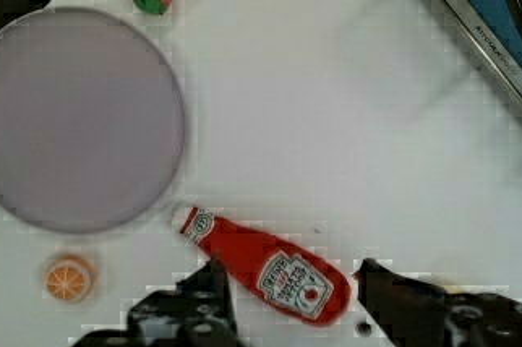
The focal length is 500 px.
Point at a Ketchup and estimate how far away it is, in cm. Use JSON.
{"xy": [261, 263], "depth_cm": 51.9}
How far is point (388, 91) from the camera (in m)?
0.570
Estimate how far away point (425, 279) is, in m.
0.571
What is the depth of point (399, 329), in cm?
15.4
